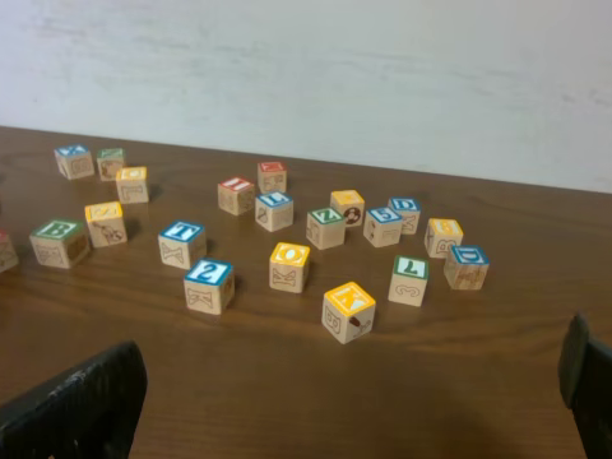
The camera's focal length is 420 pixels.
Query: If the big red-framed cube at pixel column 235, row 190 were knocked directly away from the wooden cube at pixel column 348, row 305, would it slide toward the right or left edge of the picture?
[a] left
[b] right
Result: [a]
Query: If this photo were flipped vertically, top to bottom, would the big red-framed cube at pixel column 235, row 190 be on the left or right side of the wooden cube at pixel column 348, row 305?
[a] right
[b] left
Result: [b]
